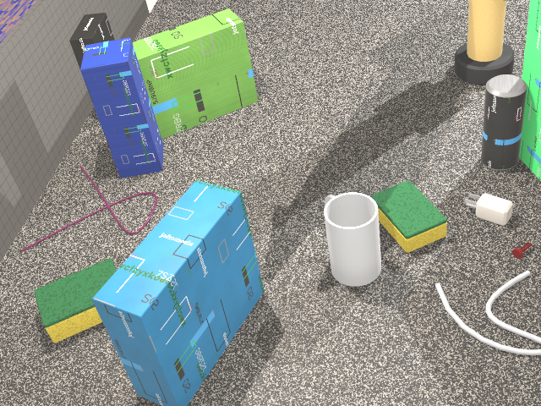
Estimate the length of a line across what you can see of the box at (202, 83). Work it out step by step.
Real size ≈ 16.7 cm
Opposite edges: (182, 24), (215, 118)
Size in the image = √((215 - 182)² + (118 - 24)²) = 100 px
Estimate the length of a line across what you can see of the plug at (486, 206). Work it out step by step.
Real size ≈ 6.3 cm
Opposite edges: (465, 199), (510, 214)
Size in the image = √((510 - 465)² + (214 - 199)²) = 47 px
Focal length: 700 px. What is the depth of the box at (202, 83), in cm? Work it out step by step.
Distance from the camera = focal length × real size / size in the image = 700 × 16.7 / 100 = 116.9 cm
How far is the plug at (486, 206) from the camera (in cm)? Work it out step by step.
Distance from the camera = focal length × real size / size in the image = 700 × 6.3 / 47 = 93.8 cm
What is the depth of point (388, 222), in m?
0.945
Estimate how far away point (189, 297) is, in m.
0.752
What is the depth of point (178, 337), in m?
0.751
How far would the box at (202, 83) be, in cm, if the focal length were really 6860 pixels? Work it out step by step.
Distance from the camera = focal length × real size / size in the image = 6860 × 16.7 / 100 = 1145.6 cm
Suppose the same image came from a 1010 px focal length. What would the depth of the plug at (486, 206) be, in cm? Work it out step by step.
Distance from the camera = focal length × real size / size in the image = 1010 × 6.3 / 47 = 135.4 cm
